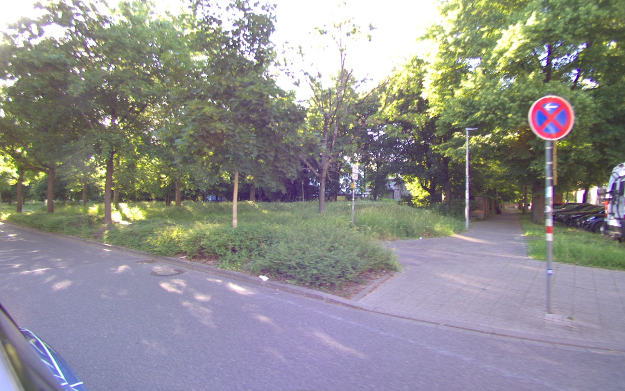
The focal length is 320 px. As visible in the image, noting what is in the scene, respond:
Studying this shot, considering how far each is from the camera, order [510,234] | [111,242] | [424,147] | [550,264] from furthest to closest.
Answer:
[424,147] → [510,234] → [111,242] → [550,264]

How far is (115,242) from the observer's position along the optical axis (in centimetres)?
1129

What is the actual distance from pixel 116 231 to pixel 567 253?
46.9 feet

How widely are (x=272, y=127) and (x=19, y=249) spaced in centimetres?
1003

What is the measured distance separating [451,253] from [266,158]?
18.9 feet

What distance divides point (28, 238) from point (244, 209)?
1179 cm

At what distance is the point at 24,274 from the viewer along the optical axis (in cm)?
712

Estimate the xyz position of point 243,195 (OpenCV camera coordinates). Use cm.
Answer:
(-866, 16, 4411)

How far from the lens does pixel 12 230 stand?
19450 mm

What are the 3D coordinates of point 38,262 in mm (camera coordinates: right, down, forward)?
(-7144, 1744, 8632)

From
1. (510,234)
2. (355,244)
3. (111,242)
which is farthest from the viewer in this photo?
(510,234)

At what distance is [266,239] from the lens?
7.93 m

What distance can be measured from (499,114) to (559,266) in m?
9.12

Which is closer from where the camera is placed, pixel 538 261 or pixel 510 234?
pixel 538 261

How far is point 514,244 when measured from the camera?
407 inches

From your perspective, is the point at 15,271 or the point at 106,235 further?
the point at 106,235

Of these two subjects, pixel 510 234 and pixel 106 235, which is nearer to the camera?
pixel 106 235

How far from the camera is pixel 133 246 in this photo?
10.6 m

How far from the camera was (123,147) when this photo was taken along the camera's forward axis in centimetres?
1411

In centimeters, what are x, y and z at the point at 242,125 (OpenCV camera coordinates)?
(-162, -166, 809)

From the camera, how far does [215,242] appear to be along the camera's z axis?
25.8ft

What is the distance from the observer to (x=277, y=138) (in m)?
8.91

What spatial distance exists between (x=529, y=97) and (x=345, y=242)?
3949mm
